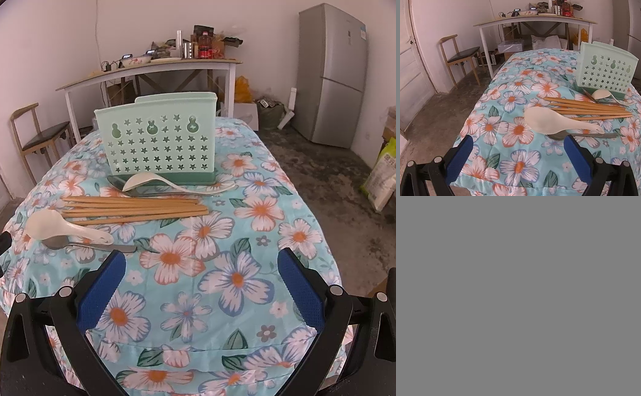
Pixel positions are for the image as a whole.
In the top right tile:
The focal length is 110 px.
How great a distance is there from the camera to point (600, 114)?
20.6 centimetres

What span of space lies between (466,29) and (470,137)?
1.909m

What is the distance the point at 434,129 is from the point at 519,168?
3.559ft

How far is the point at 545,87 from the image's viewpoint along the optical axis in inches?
10.85

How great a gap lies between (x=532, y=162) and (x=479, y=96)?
3.610 ft

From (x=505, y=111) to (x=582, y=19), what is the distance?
990mm

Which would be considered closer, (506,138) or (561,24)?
(506,138)

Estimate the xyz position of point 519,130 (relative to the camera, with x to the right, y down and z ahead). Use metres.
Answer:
(-0.002, 0.060, 0.202)

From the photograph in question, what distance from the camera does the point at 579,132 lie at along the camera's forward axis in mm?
183

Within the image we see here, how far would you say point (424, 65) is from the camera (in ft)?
3.409

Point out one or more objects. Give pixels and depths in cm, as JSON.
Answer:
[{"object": "wooden chair", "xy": [459, 56], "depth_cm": 115.1}]

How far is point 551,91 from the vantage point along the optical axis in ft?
0.889

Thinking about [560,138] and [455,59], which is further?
[455,59]

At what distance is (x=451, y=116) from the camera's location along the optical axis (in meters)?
0.951

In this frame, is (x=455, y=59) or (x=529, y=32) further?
(x=529, y=32)

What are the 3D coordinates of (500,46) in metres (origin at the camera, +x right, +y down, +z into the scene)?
(-0.232, -0.611, 1.212)

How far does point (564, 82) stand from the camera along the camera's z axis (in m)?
0.309

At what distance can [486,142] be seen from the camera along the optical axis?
18.7 centimetres
